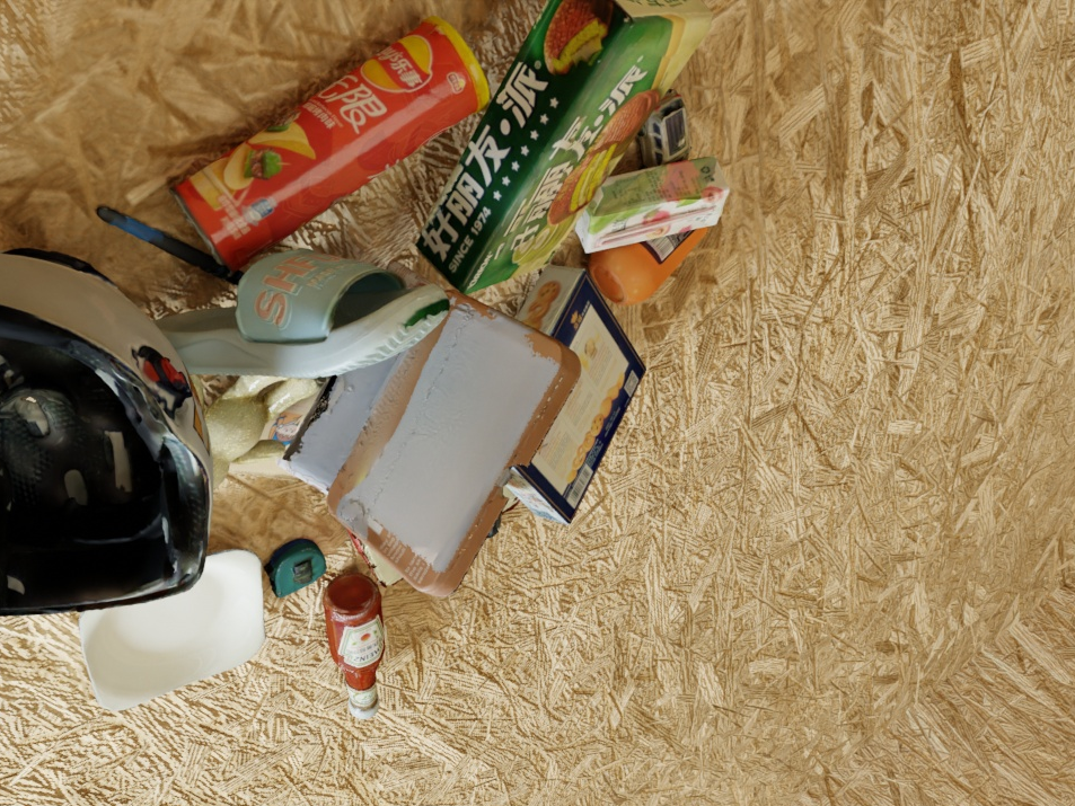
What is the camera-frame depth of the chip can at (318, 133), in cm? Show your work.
Opposite edges: (199, 235), (473, 52)
Real span across the line of sight ≈ 22.2 cm
Span in pixels = sqrt((473 - 199)^2 + (235 - 52)^2) = 329 px
Focal length ≈ 1040 px
Distance from the camera = focal length * real span / span in pixels = 1040 * 22.2 / 329 = 70.2 cm
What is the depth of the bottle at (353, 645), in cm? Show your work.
Opposite edges: (348, 572), (364, 718)
Real span across the line of sight ≈ 15.4 cm
Span in pixels = sqrt((364 - 348)^2 + (718 - 572)^2) = 147 px
Distance from the camera = focal length * real span / span in pixels = 1040 * 15.4 / 147 = 109.0 cm
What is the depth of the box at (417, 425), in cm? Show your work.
Opposite edges: (506, 314), (364, 545)
Real span across the line of sight ≈ 19.2 cm
Span in pixels = sqrt((506 - 364)^2 + (545 - 314)^2) = 271 px
Distance from the camera = focal length * real span / span in pixels = 1040 * 19.2 / 271 = 73.7 cm
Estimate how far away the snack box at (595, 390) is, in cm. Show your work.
Opposite edges: (579, 268), (567, 523)
Real span across the line of sight ≈ 23.5 cm
Span in pixels = sqrt((579 - 567)^2 + (523 - 268)^2) = 255 px
Distance from the camera = focal length * real span / span in pixels = 1040 * 23.5 / 255 = 95.8 cm
